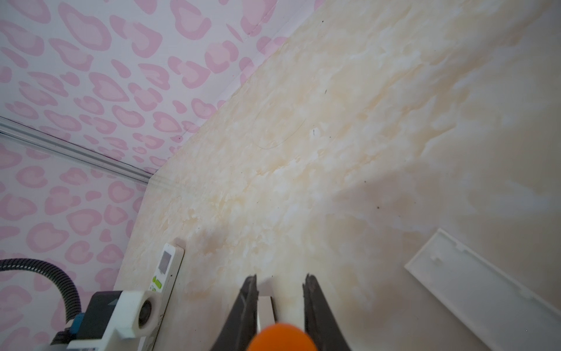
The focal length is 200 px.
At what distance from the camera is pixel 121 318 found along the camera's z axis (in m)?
0.15

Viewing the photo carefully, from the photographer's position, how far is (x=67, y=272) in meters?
0.52

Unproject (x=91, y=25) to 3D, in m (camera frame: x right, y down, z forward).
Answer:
(-0.335, -0.252, 0.351)

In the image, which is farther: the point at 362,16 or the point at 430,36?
the point at 362,16

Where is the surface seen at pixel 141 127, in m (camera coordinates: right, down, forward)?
(-0.380, -0.126, 0.545)

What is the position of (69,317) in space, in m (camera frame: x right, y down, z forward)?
(-0.188, 0.118, 0.176)

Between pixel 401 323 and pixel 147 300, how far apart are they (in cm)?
20.0

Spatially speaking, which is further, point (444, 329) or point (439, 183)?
point (439, 183)

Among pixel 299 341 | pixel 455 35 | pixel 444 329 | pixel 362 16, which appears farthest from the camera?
pixel 362 16

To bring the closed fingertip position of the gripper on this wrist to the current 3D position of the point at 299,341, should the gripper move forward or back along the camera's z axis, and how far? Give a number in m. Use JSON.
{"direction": "back", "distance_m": 0.034}

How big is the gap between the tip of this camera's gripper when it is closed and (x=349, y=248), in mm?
74

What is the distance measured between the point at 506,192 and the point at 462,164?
0.02 m

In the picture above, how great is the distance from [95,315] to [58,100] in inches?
22.22

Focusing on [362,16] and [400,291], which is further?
[362,16]

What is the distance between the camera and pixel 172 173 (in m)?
0.51

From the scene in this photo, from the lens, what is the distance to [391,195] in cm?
13.8

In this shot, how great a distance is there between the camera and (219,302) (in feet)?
0.72

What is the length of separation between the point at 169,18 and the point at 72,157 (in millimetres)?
536

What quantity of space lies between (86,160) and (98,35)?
0.41 m

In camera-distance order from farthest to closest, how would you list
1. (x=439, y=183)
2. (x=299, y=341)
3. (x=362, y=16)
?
(x=362, y=16) → (x=439, y=183) → (x=299, y=341)

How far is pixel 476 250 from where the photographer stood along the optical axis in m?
0.10

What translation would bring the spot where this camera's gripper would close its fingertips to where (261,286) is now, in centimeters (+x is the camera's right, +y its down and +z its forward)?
(-1.6, 4.8, 9.4)

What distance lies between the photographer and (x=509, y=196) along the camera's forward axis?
0.330ft

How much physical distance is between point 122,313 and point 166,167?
48.6cm

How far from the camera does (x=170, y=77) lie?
16.92 inches

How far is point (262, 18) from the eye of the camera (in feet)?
1.14

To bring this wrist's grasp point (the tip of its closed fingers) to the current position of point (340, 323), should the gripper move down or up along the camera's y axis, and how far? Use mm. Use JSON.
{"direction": "down", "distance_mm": 42}
